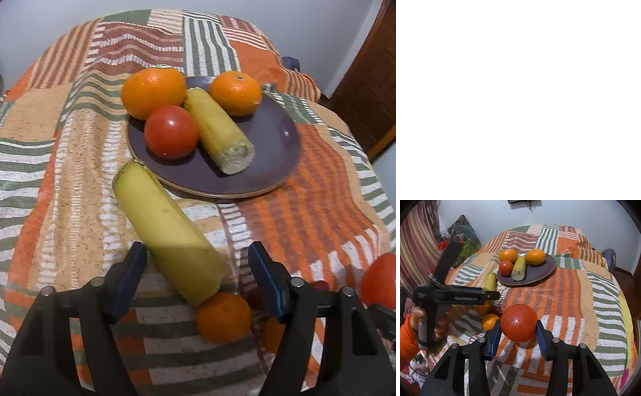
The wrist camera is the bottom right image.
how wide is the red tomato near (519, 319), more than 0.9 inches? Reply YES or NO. YES
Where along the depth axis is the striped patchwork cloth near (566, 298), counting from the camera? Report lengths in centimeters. It's roughly 18.4 centimeters from the lens.
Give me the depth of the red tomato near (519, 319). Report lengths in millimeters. 94 millimeters or so.
